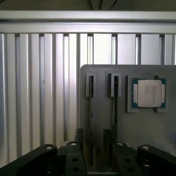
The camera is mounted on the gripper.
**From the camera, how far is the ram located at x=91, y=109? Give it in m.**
About 0.228 meters.

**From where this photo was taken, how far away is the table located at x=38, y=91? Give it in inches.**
9.4 inches.

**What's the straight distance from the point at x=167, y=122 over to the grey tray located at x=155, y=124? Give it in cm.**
About 1.9 centimeters apart.

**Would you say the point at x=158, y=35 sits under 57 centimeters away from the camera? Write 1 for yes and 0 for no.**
1

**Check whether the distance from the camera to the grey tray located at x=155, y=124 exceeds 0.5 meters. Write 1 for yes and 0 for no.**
0

